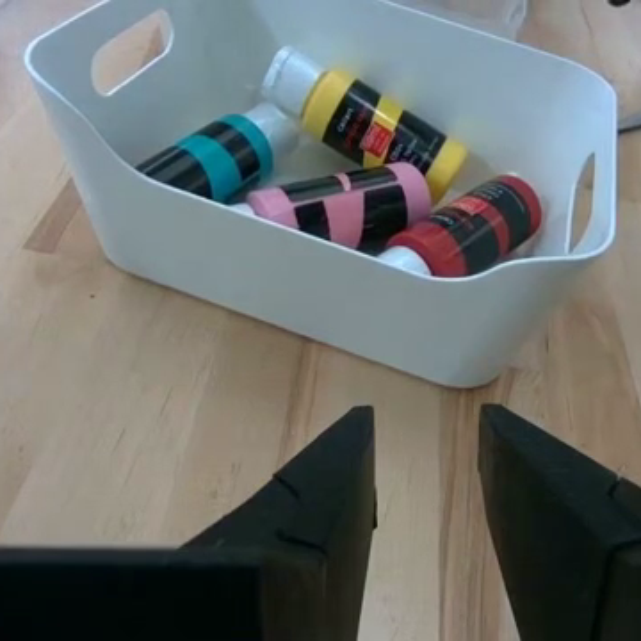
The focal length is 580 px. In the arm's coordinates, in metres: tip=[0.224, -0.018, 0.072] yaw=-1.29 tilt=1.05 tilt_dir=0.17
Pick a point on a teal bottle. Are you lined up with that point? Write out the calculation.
Teal bottle: pixel (210, 154)
Where the gripper would land if lowered straight down: (360, 570)
Offset right in the picture ≈ -0.071 m
Offset up in the picture ≈ 0.151 m
Picture right, in the arm's axes = (cos(yaw), sin(yaw)) = (cos(-1.29), sin(-1.29)) = (0.277, -0.961)
Picture up, in the arm's axes = (-sin(yaw), cos(yaw)) = (0.961, 0.277)
Move = offset right * picture right + offset up * picture up = -0.071 * (0.277, -0.961) + 0.151 * (0.961, 0.277) = (0.125, 0.110) m
New position = tip + move = (0.224, -0.018) + (0.125, 0.110) = (0.349, 0.092) m
Length of the move = sqrt(0.125^2 + 0.110^2) = 0.167 m
Lined up (within 0.02 m)? 0.167 >= 0.02, so no
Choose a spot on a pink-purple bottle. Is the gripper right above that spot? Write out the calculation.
Pink-purple bottle: pixel (340, 200)
Where the gripper would land if lowered straight down: (360, 570)
Offset right in the picture ≈ -0.016 m
Offset up in the picture ≈ 0.128 m
Picture right, in the arm's axes = (cos(yaw), sin(yaw)) = (cos(-1.29), sin(-1.29)) = (0.277, -0.961)
Picture up, in the arm's axes = (-sin(yaw), cos(yaw)) = (0.961, 0.277)
Move = offset right * picture right + offset up * picture up = -0.016 * (0.277, -0.961) + 0.128 * (0.961, 0.277) = (0.119, 0.051) m
New position = tip + move = (0.224, -0.018) + (0.119, 0.051) = (0.343, 0.033) m
Length of the move = sqrt(0.119^2 + 0.051^2) = 0.129 m
Lined up (within 0.02 m)? 0.129 >= 0.02, so no
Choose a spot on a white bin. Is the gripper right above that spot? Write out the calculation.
White bin: pixel (340, 267)
Where the gripper would land if lowered straight down: (360, 570)
Offset right in the picture ≈ -0.016 m
Offset up in the picture ≈ 0.078 m
Picture right, in the arm's axes = (cos(yaw), sin(yaw)) = (cos(-1.29), sin(-1.29)) = (0.277, -0.961)
Picture up, in the arm's axes = (-sin(yaw), cos(yaw)) = (0.961, 0.277)
Move = offset right * picture right + offset up * picture up = -0.016 * (0.277, -0.961) + 0.078 * (0.961, 0.277) = (0.071, 0.037) m
New position = tip + move = (0.224, -0.018) + (0.071, 0.037) = (0.295, 0.019) m
Length of the move = sqrt(0.071^2 + 0.037^2) = 0.080 m
Lined up (within 0.02 m)? 0.080 >= 0.02, so no
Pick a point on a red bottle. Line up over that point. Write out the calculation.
Red bottle: pixel (472, 221)
Where the gripper would land if lowered straight down: (360, 570)
Offset right in the picture ≈ 0.038 m
Offset up in the picture ≈ 0.127 m
Picture right, in the arm's axes = (cos(yaw), sin(yaw)) = (cos(-1.29), sin(-1.29)) = (0.277, -0.961)
Picture up, in the arm's axes = (-sin(yaw), cos(yaw)) = (0.961, 0.277)
Move = offset right * picture right + offset up * picture up = 0.038 * (0.277, -0.961) + 0.127 * (0.961, 0.277) = (0.133, -0.001) m
New position = tip + move = (0.224, -0.018) + (0.133, -0.001) = (0.357, -0.019) m
Length of the move = sqrt(0.133^2 + (-0.001)^2) = 0.133 m
Lined up before moving (within 0.02 m)? 0.133 >= 0.02, so no
